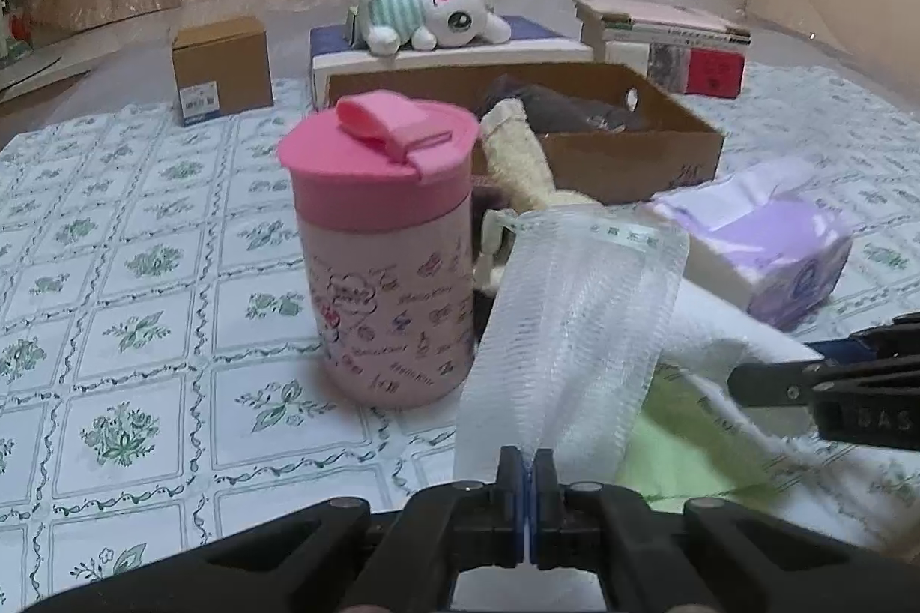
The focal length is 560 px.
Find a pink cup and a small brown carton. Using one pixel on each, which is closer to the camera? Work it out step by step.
Pink cup: at (380, 168), depth ≈ 20.3 cm
Small brown carton: at (222, 61), depth ≈ 54.5 cm
Depths: 20.3 < 54.5
Answer: pink cup
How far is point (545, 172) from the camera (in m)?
0.337
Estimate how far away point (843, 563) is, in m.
0.065
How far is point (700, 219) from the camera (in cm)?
31.4
